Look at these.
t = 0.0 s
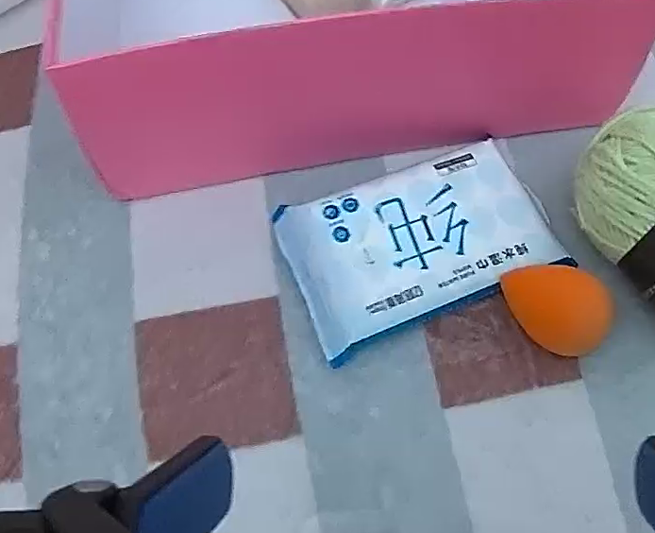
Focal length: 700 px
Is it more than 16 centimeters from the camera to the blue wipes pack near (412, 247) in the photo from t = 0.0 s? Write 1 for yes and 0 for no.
1

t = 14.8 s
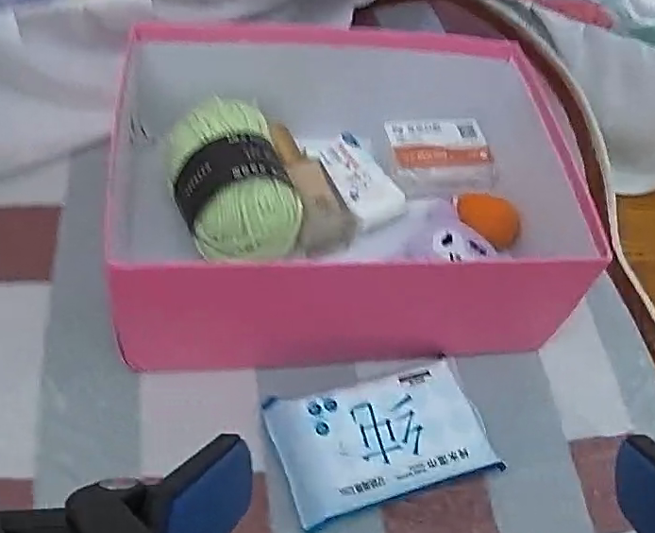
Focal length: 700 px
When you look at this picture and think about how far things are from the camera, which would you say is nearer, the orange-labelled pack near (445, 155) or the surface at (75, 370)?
The surface at (75, 370)

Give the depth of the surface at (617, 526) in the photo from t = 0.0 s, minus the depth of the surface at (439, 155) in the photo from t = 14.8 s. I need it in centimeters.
-24.0 centimeters

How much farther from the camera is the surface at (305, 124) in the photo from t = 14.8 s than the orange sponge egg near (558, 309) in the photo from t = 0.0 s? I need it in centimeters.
24.2 centimeters

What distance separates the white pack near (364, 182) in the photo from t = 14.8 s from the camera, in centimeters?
50.4 centimeters

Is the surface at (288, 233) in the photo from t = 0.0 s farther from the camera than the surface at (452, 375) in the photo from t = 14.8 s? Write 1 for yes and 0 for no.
0

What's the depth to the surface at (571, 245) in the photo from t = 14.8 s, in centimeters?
42.7 centimeters

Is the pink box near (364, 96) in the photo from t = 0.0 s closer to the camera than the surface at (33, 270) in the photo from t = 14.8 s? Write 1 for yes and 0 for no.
1

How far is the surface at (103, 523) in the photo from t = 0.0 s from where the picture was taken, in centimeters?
8.2 centimeters

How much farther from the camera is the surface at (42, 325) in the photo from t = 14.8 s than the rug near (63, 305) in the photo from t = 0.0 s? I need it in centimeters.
8.8 centimeters

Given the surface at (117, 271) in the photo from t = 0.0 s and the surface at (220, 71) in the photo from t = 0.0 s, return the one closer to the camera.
The surface at (220, 71) in the photo from t = 0.0 s

